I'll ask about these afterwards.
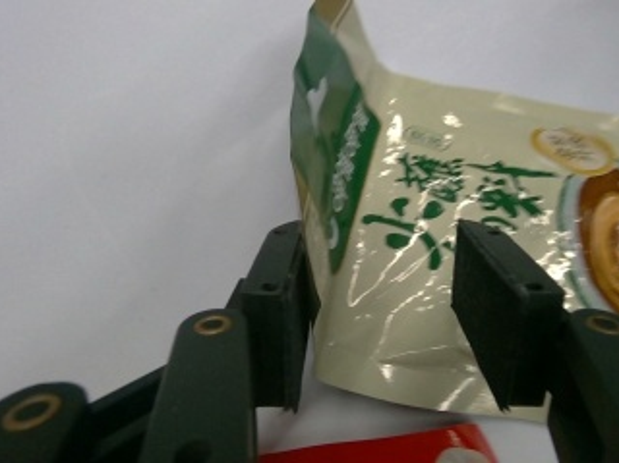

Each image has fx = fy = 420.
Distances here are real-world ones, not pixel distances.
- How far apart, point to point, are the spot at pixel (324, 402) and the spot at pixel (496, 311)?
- about 0.061m
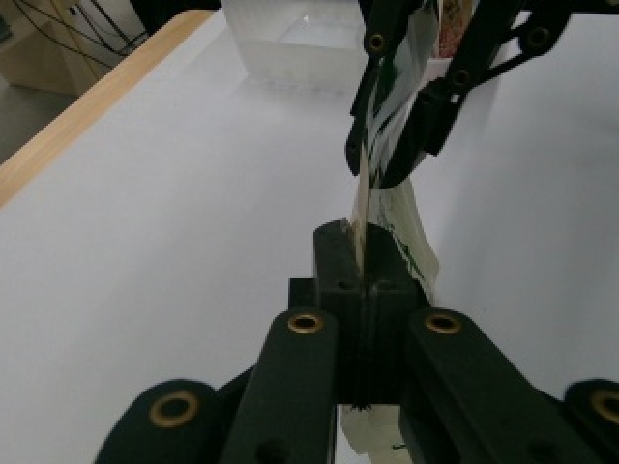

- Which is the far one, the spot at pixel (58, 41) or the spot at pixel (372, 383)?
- the spot at pixel (58, 41)
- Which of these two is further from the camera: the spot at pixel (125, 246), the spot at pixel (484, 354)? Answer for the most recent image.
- the spot at pixel (125, 246)
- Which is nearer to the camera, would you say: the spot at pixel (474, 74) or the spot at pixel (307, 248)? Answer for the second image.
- the spot at pixel (474, 74)
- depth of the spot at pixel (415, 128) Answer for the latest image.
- about 0.152m
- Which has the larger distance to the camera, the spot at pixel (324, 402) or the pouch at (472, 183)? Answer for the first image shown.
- the pouch at (472, 183)
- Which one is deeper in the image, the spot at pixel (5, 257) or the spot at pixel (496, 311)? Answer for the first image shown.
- the spot at pixel (5, 257)
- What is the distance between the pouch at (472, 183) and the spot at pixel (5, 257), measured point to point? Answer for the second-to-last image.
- about 0.154m
